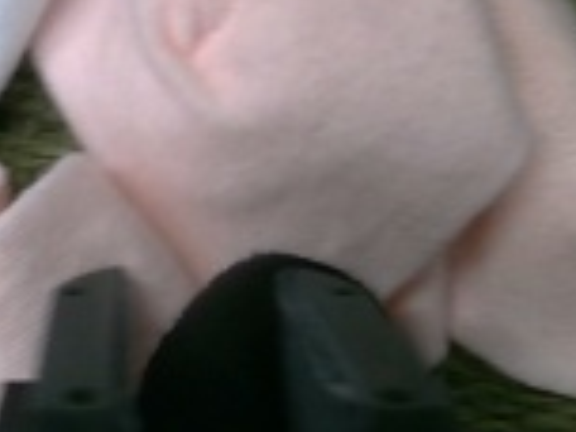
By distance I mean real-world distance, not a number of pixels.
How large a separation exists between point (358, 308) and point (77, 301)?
3.3cm

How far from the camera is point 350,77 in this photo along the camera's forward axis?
10.0cm

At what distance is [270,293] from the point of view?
0.094 metres

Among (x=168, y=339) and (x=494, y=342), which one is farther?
(x=494, y=342)

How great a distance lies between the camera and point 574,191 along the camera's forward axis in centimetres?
11.2

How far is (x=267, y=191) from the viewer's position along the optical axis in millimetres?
105

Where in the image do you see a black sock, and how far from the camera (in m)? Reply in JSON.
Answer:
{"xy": [259, 403], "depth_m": 0.093}

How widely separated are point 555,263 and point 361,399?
0.160ft

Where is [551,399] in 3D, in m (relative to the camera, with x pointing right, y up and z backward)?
(0.038, -0.027, -0.129)

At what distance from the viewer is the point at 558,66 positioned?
111mm

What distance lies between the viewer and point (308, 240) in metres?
0.107

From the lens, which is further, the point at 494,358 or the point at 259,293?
the point at 494,358

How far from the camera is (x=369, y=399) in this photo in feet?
0.244

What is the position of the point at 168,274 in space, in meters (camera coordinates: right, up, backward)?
(-0.014, -0.007, -0.094)

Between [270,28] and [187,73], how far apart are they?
12 millimetres

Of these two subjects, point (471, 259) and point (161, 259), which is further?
point (471, 259)

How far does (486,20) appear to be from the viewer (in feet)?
0.340

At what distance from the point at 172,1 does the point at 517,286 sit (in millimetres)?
58
